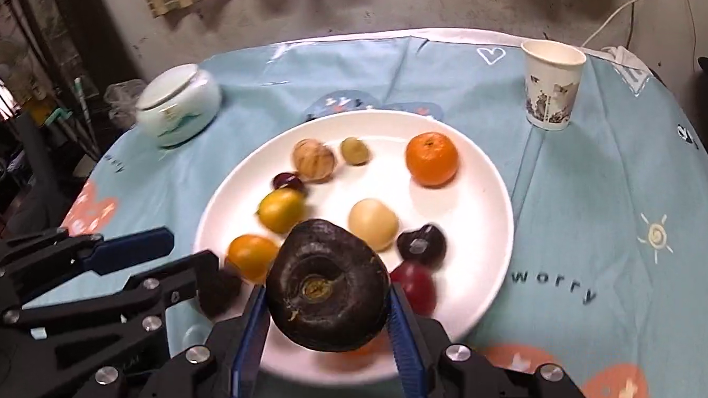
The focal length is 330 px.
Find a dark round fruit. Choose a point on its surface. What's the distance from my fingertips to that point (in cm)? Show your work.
Where the fingertips would meet: at (332, 299), depth ≈ 12.9 cm
Dark round fruit: at (426, 245), depth ≈ 20.9 cm
Forward = object depth − fingertip depth = 20.9 − 12.9 = 8.0 cm
Right of the fingertips ≈ 6.3 cm
Down from the fingertips ≈ -1.3 cm
Total distance = √(forward² + right² + down²) = √(8.0² + 6.3² + (-1.3)²) = 10.3 cm
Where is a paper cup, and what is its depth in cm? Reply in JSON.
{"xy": [555, 66], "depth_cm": 22.5}
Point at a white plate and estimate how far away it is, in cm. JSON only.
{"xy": [472, 211], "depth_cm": 23.7}
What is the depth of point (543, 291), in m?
0.191
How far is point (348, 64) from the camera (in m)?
0.442
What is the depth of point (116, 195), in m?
0.401
